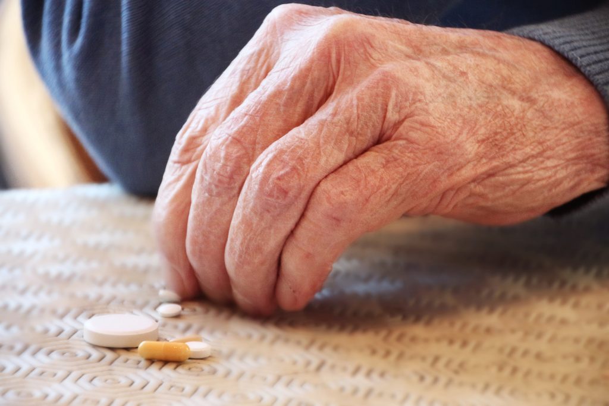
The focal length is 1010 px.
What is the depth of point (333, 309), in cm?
33.3
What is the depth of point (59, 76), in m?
0.388
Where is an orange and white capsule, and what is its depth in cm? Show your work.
Location: (163, 351)
Edges: (137, 349), (190, 352)
Size in pixels = √((190 - 137)² + (352 - 349)²) = 53 px
Real size ≈ 1.5 cm
Distance = focal length × real size / size in pixels = 1010 × 1.5 / 53 = 28.6 cm
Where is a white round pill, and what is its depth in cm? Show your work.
Location: (120, 330)
Edges: (82, 331), (157, 329)
Size in pixels = √((157 - 82)² + (331 - 329)²) = 75 px
Real size ≈ 2.2 cm
Distance = focal length × real size / size in pixels = 1010 × 2.2 / 75 = 29.6 cm
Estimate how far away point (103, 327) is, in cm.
30.2
